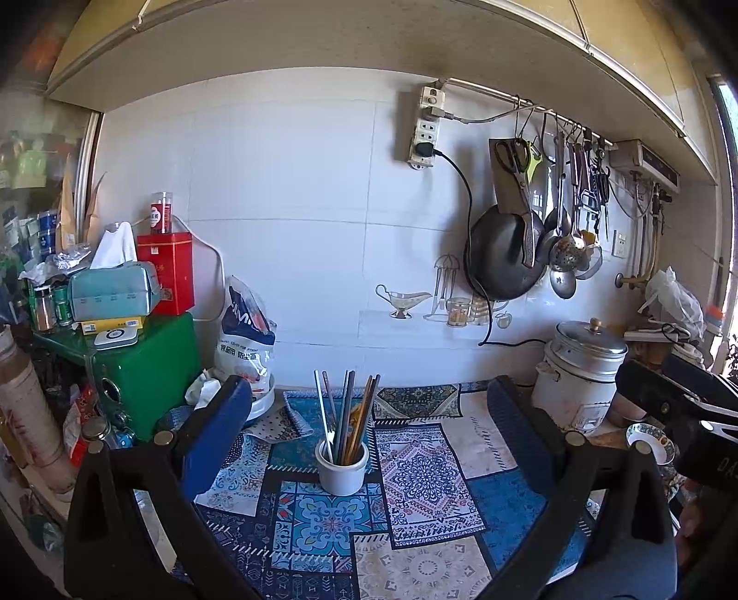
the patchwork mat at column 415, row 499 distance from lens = 43.4 cm.
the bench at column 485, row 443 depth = 58.2 cm.
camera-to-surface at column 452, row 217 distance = 62.3 cm.
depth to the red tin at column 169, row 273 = 52.6 cm.
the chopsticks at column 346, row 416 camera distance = 49.2 cm.
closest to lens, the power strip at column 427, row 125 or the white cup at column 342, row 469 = The white cup.
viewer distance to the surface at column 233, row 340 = 55.8 cm.
